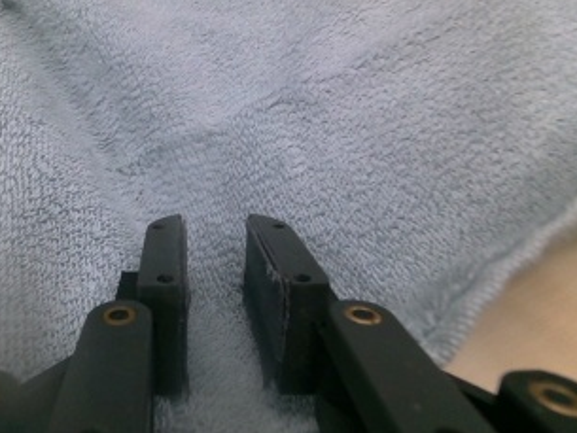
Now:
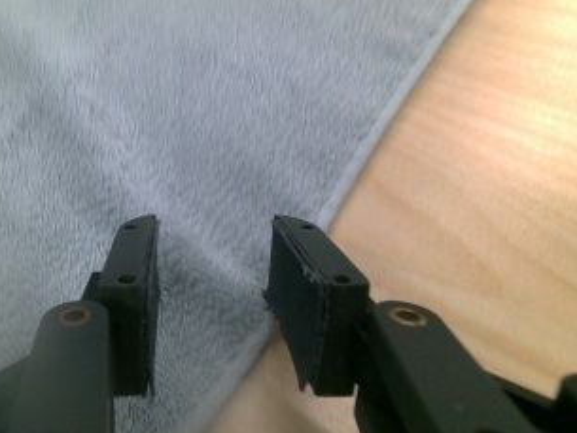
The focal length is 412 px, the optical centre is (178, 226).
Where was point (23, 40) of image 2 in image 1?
out of view
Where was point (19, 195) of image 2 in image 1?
[451, 25]
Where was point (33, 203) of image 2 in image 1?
[468, 31]
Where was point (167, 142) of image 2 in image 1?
out of view
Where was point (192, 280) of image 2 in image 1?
out of view
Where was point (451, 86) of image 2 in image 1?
out of view
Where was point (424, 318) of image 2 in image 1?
on the gripper
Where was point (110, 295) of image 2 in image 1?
on the gripper
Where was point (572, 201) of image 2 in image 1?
out of view
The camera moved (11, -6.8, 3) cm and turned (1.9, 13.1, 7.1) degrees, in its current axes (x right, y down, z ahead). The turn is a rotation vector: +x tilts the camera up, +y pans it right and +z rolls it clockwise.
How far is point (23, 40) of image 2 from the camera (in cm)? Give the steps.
In image 1: out of view, so can't triangulate
Estimated depth ≈ 17.6 cm
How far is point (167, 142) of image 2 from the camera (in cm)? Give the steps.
In image 1: out of view, so can't triangulate
Estimated depth ≈ 13.8 cm
